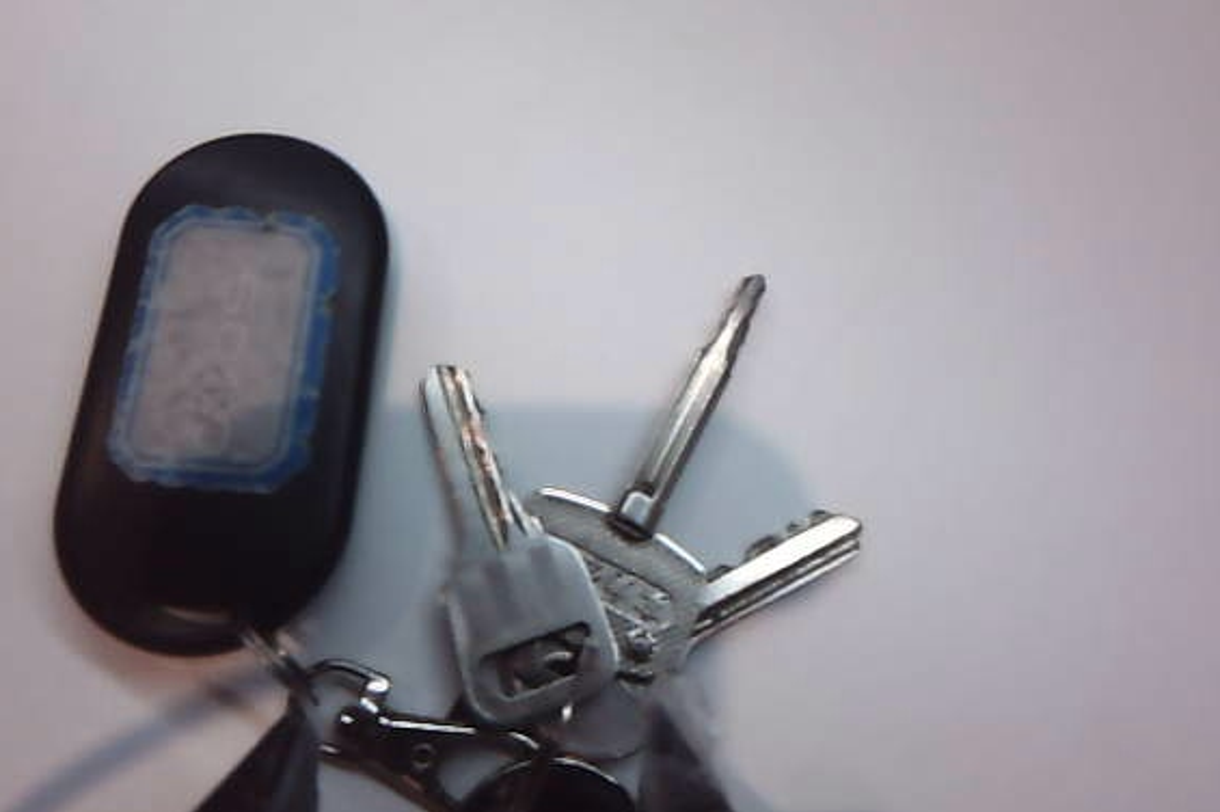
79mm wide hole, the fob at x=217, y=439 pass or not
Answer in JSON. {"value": true}
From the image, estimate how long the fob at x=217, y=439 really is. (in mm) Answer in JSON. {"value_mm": 68}
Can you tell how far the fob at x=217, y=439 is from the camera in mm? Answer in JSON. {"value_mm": 120}
